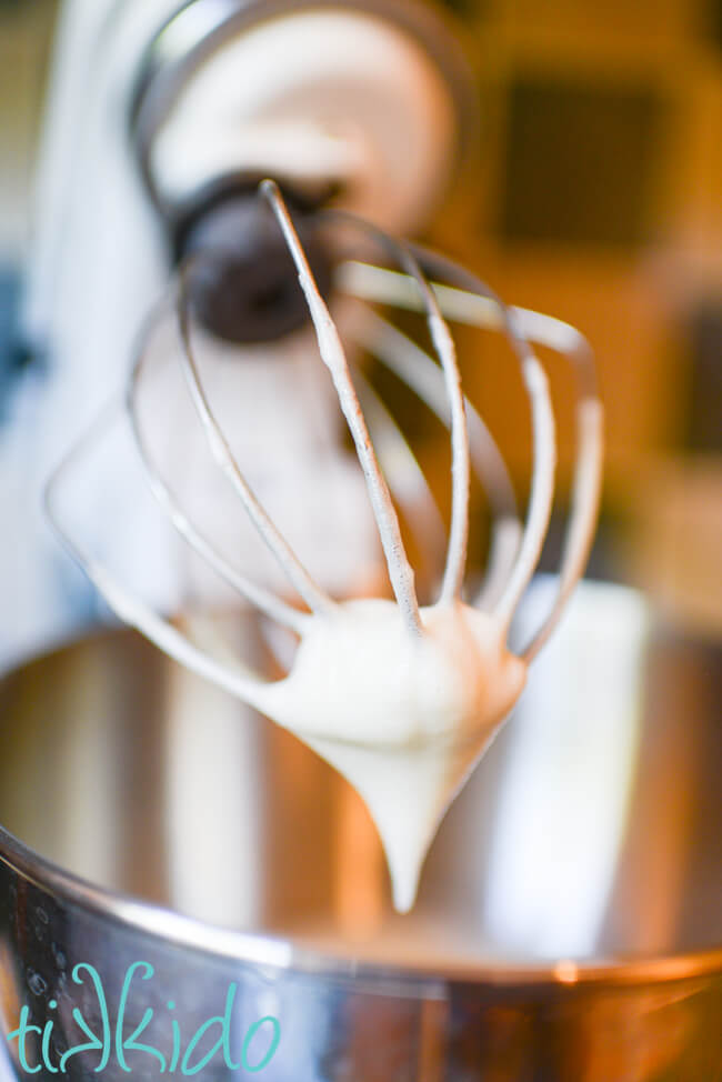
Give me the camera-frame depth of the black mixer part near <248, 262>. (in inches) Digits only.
14.4
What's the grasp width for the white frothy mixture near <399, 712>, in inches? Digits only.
1.9
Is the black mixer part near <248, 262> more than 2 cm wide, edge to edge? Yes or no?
yes
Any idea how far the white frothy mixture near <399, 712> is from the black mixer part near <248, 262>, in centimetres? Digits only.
12.4
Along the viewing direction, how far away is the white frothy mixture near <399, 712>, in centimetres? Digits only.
29.9
